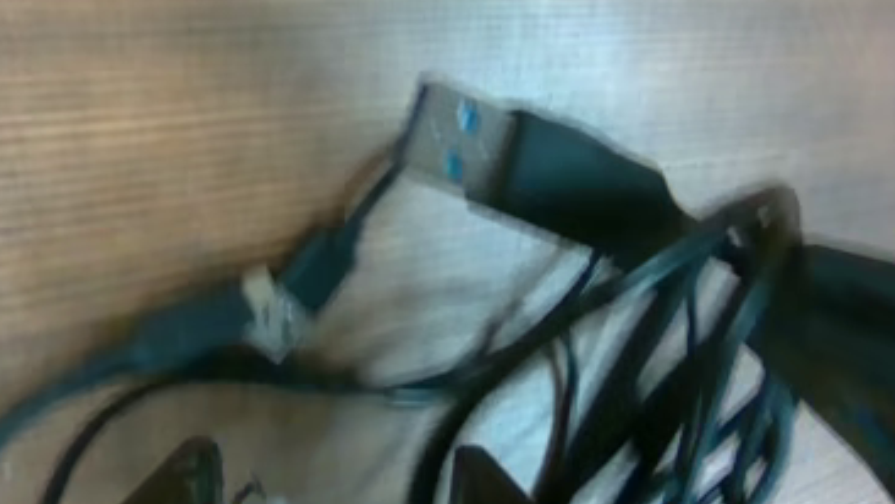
- Would the gripper still be short of the small pale connector at (275,309) after advancing 20 centimetres in the direction it points? (yes/no)
- No.
- How far away along the pointing direction is the flat plug at (465,145) from the gripper fingertips? No need to be exact. Spell it out.
- Two centimetres.
- Relative to the gripper's current aim, how far over and up or down is the flat plug at (465,145)? No need to be exact. Spell it out.
- Right: two centimetres, up: three centimetres.
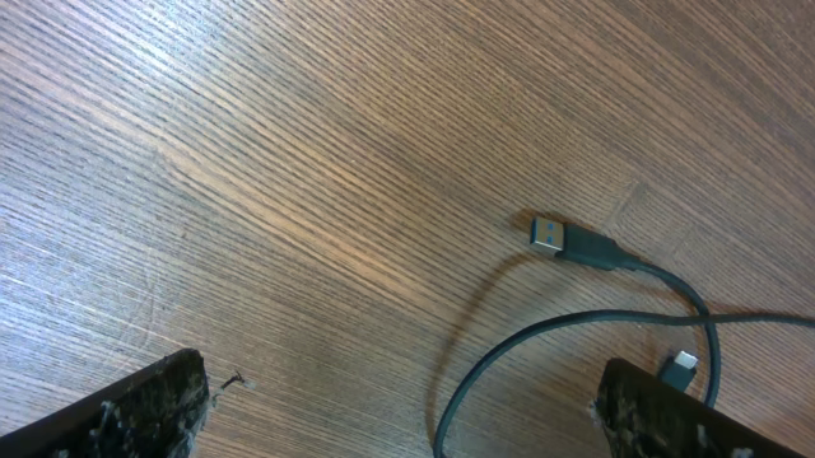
- Would the gripper still be short of the small plug after advancing 5 centimetres in the direction it points? (yes/no)
- Yes.
